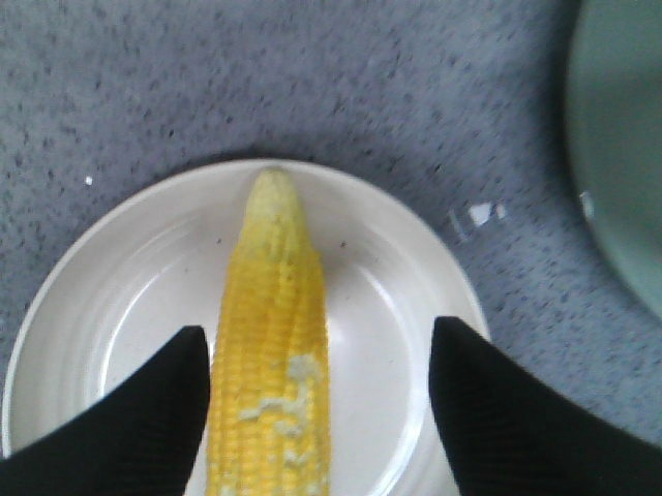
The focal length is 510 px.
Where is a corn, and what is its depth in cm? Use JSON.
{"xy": [270, 443], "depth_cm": 17.9}
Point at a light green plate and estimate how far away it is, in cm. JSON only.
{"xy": [614, 78], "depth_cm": 21.0}
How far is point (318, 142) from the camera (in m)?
0.23
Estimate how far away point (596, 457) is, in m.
0.07
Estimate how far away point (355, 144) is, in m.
0.23
